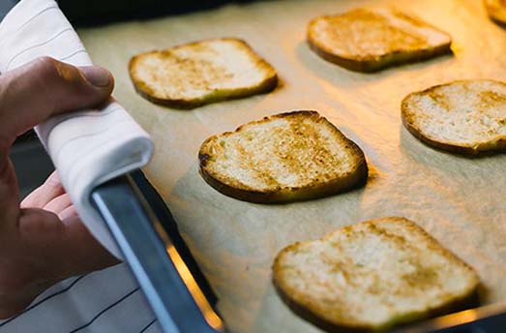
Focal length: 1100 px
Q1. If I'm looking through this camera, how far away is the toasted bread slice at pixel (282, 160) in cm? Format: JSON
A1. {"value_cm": 71.3}

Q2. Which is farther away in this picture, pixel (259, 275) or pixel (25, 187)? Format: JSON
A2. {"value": "pixel (25, 187)"}

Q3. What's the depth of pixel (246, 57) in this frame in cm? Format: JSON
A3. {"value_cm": 84.6}

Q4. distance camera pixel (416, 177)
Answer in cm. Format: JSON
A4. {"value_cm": 70.4}

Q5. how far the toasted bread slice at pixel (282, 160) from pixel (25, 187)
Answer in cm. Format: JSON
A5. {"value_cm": 30.8}

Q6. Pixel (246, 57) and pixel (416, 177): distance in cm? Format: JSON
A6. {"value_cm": 20.1}

